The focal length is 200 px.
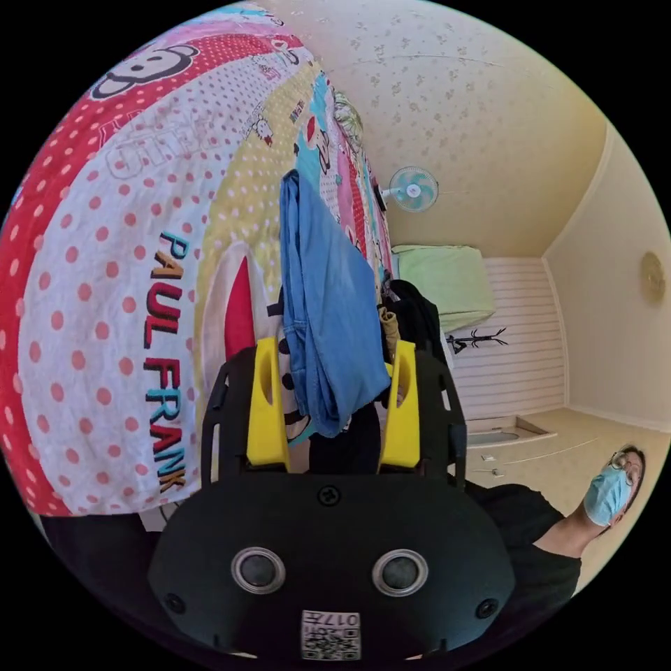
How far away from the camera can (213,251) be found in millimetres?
116

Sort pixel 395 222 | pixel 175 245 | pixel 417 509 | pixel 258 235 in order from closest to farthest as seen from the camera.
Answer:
pixel 417 509 < pixel 175 245 < pixel 258 235 < pixel 395 222

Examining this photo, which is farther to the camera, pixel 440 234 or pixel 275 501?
pixel 440 234

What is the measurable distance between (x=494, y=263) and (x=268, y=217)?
2882mm

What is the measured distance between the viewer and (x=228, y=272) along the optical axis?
0.426 ft

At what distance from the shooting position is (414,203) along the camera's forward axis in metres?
1.094

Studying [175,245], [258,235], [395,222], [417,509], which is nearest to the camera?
[417,509]

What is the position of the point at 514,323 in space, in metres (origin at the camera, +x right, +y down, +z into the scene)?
(2.121, -0.249, 1.833)

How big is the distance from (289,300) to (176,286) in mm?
110

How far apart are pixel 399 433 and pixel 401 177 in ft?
5.007

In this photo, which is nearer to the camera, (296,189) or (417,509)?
(417,509)

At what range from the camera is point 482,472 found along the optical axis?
903mm

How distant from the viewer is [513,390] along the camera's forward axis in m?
1.777

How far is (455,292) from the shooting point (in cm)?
184.2

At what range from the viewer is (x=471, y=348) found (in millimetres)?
2047

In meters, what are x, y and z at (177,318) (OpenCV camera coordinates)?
(-0.092, -0.014, 0.090)

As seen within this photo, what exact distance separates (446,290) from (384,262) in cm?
127.3

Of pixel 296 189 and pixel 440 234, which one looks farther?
pixel 440 234

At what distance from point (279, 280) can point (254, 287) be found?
3.9cm

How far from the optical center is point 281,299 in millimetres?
187

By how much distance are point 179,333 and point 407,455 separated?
12.8 cm

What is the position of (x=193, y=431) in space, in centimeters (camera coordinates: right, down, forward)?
(-8.7, 5.3, 9.3)

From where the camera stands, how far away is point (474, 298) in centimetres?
178.7
